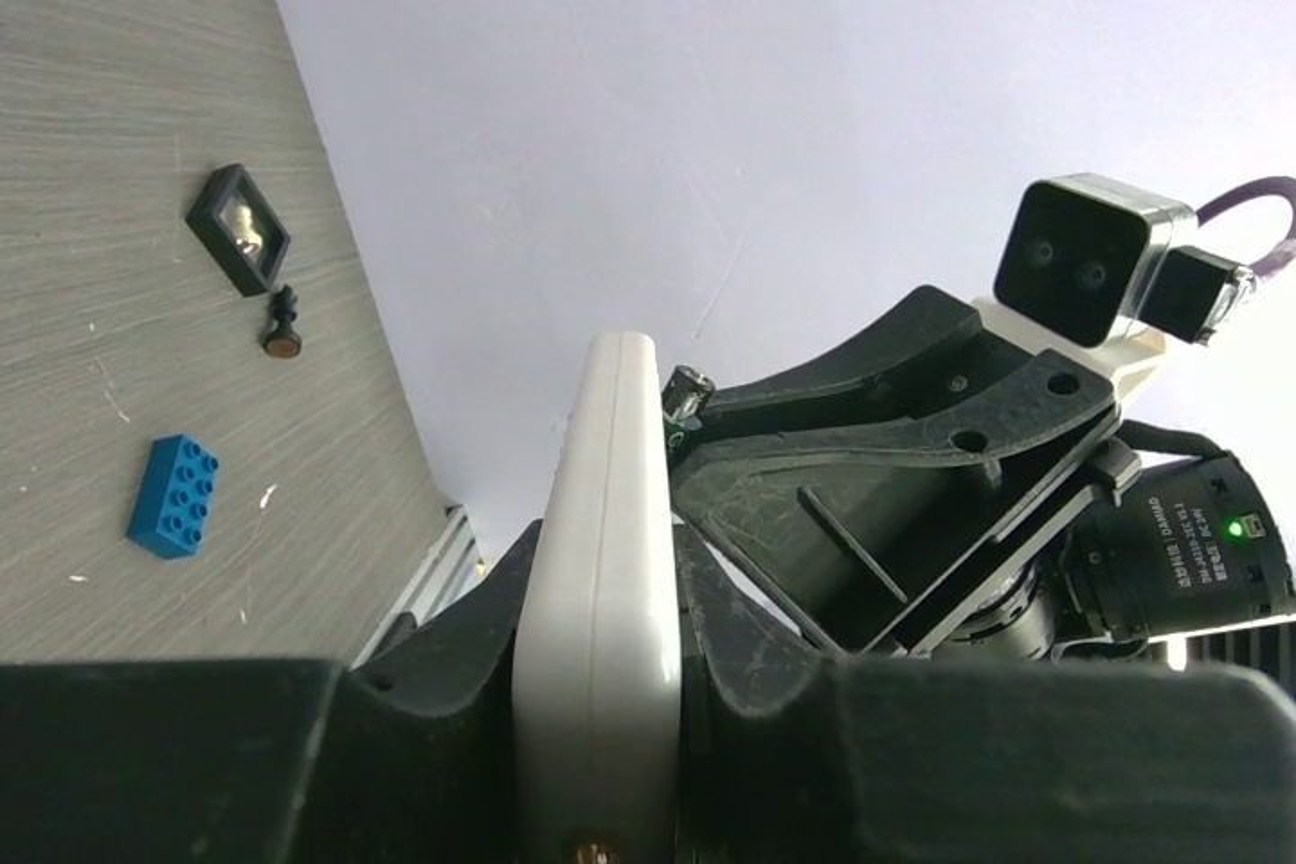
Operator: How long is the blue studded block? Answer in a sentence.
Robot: It's about 0.067 metres long.
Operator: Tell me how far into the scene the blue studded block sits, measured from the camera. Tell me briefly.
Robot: 0.428 metres, roughly.
